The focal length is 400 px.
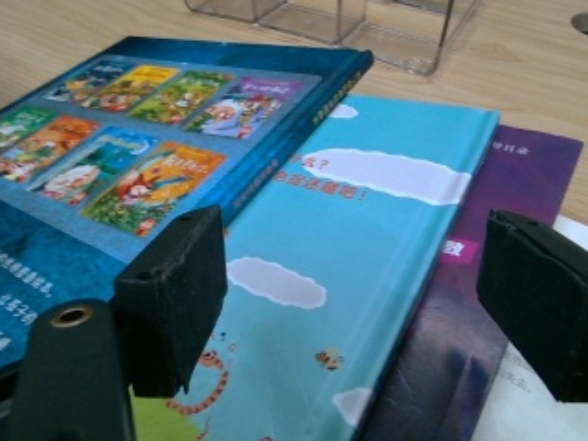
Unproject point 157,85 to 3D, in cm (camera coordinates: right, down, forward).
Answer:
(-7.9, -7.8, 23.5)

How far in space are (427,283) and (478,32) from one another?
0.957 feet

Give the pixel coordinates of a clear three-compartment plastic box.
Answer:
(344, 19)

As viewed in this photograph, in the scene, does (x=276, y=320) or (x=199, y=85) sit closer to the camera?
(x=276, y=320)

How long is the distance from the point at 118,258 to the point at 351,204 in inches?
3.40

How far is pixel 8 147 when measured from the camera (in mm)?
214

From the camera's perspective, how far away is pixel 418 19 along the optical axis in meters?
0.339

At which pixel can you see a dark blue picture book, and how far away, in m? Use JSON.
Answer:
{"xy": [114, 138], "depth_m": 0.203}

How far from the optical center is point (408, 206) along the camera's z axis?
0.139 meters

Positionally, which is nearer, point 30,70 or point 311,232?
point 311,232

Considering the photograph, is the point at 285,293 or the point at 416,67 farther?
the point at 416,67

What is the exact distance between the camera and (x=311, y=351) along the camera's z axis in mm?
111

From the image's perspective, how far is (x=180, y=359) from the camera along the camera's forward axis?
2.77 inches

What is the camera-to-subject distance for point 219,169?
0.556 ft

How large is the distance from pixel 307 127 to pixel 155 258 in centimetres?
12.4

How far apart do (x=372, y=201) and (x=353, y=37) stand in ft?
0.740

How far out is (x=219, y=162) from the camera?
174mm

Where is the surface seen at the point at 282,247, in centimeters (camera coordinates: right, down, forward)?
(-0.4, 0.9, 14.1)

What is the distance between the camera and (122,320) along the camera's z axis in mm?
68
